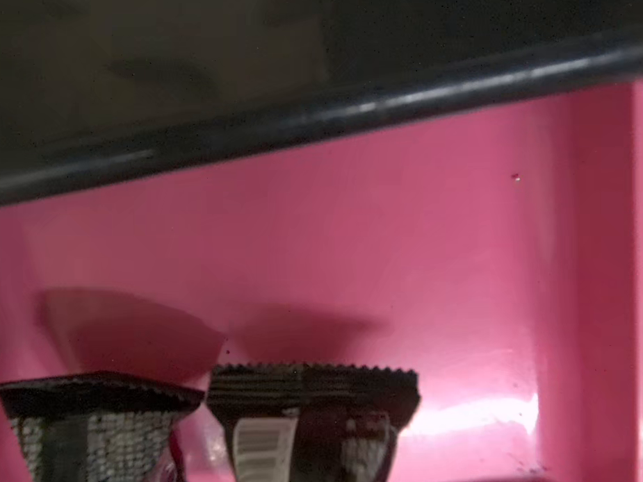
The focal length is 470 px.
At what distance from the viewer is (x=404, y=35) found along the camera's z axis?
2.91 inches

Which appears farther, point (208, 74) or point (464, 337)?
point (464, 337)

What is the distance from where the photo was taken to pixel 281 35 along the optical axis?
7.4 cm

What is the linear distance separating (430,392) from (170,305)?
0.249 ft

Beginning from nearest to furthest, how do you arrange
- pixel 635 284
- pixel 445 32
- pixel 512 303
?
pixel 445 32
pixel 635 284
pixel 512 303

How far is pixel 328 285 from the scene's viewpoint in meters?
0.125

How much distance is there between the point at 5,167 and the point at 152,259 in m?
0.053

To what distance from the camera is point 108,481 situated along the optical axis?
0.327ft

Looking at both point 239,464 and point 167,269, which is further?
point 167,269

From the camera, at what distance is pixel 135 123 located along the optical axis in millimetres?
74

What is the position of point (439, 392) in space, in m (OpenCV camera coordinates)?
(0.033, 0.040, 0.128)

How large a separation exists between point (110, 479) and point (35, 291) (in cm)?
5.6

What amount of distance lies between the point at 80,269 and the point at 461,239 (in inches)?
4.04

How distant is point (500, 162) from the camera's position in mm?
121

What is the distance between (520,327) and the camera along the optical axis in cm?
12.5

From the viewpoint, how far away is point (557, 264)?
0.394 ft

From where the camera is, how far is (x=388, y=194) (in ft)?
0.400

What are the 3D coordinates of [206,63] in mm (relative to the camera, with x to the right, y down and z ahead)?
(-18, -25, 74)

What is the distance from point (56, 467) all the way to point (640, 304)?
131 millimetres

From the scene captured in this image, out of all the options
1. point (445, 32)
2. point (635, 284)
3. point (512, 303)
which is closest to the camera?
point (445, 32)

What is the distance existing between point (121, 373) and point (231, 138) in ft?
0.277

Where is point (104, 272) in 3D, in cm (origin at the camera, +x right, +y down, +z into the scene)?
(-5.9, 0.9, 12.6)

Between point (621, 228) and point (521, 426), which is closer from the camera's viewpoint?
point (621, 228)
